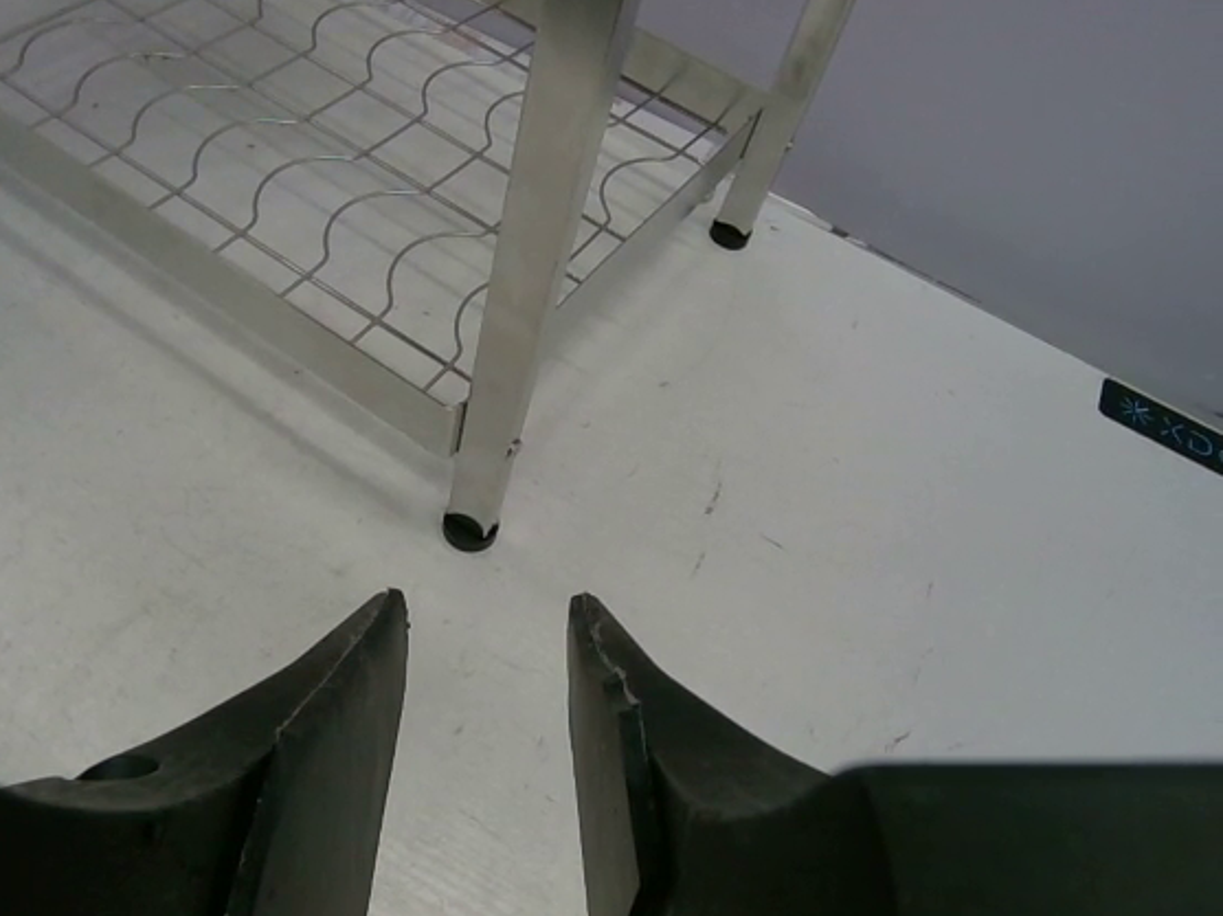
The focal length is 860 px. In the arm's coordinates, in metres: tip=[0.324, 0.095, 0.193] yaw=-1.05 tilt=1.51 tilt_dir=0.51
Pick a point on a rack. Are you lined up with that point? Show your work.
Rack: at (396, 176)
Where the gripper would land if lowered vertically: (415, 864)
Error right in the picture ≈ -0.041 m
Error up in the picture ≈ 0.361 m
Picture right, in the arm's axes = (cos(yaw), sin(yaw)) = (cos(-1.05), sin(-1.05)) = (0.498, -0.867)
Picture up, in the arm's axes = (-sin(yaw), cos(yaw)) = (0.867, 0.498)
Move = error right · picture right + error up · picture up = -0.041 · (0.498, -0.867) + 0.361 · (0.867, 0.498) = (0.293, 0.215) m
Target = tip + move = (0.324, 0.095) + (0.293, 0.215) = (0.617, 0.310) m
Distance to move = √(0.293² + 0.215²) = 0.363 m
Lined up (within 0.02 m)? 0.363 ≥ 0.02, so no
